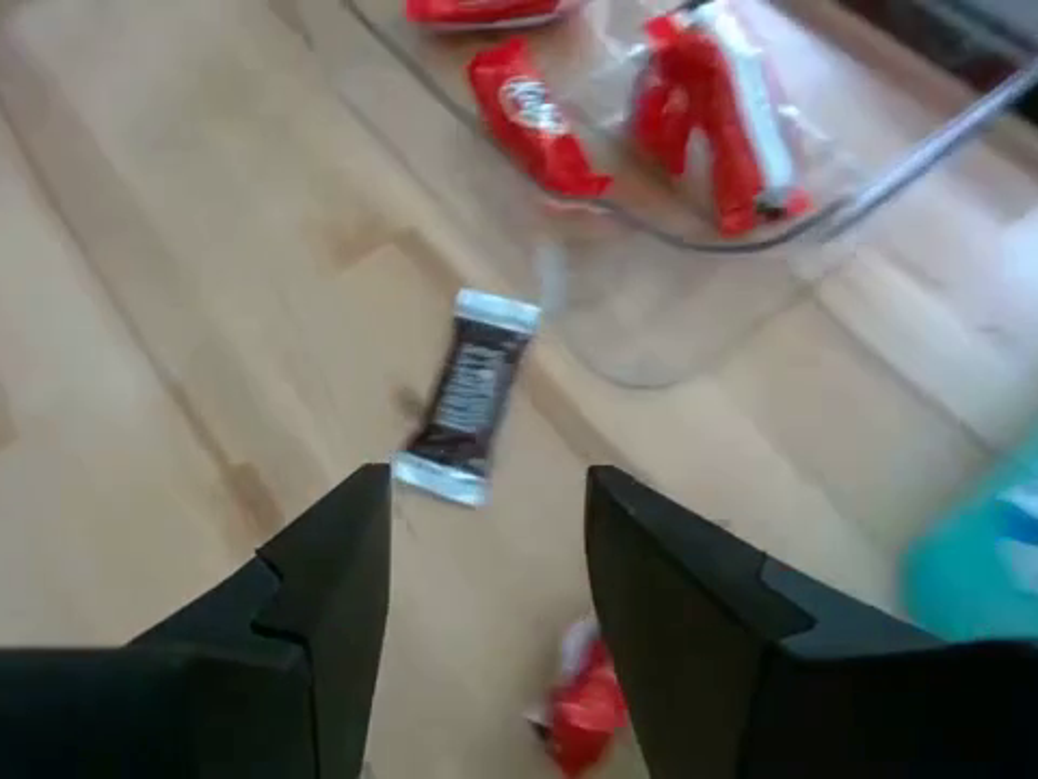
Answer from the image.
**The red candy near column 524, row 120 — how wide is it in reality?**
approx. 2.7 cm

